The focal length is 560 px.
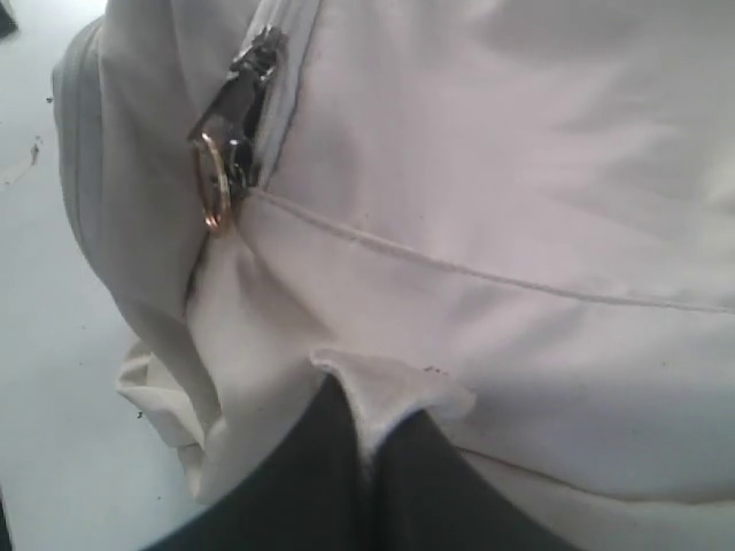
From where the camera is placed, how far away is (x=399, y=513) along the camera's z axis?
2.60 inches

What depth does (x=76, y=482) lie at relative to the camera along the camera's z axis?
29.3 cm

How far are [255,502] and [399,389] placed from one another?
0.126 feet

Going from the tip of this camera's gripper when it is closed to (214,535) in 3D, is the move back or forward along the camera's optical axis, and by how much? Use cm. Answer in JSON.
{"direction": "back", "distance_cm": 6.1}

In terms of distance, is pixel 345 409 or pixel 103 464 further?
pixel 103 464

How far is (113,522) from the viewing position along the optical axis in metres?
0.283

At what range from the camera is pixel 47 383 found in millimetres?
319

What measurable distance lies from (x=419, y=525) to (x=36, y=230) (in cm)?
38.1

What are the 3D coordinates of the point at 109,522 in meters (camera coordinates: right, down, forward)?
(-0.127, 0.135, 0.283)

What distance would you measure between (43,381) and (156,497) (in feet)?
0.319

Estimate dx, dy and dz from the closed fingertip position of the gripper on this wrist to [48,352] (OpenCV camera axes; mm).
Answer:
(-182, 27, 209)

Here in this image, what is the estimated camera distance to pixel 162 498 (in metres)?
0.286

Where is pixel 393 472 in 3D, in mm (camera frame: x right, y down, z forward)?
(4, 29, 76)

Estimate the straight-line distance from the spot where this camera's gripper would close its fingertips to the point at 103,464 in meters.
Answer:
0.236

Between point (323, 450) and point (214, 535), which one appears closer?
point (214, 535)

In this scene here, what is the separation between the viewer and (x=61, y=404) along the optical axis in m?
0.313

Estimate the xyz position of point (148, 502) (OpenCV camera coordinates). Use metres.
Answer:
(-0.109, 0.126, 0.285)

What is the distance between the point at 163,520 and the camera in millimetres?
280

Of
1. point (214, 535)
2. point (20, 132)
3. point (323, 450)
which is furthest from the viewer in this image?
point (20, 132)

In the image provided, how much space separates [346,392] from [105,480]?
0.825 feet

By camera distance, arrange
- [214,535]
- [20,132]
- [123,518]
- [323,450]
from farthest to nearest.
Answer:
1. [20,132]
2. [123,518]
3. [323,450]
4. [214,535]

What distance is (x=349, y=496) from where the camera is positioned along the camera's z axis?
2.78 inches

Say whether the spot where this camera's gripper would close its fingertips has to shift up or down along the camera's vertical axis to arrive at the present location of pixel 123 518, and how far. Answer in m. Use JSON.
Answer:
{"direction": "down", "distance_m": 0.101}

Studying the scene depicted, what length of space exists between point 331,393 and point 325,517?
34 millimetres

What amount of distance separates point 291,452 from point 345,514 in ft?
0.055

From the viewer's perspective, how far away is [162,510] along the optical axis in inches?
11.13

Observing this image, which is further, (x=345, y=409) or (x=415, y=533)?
(x=345, y=409)
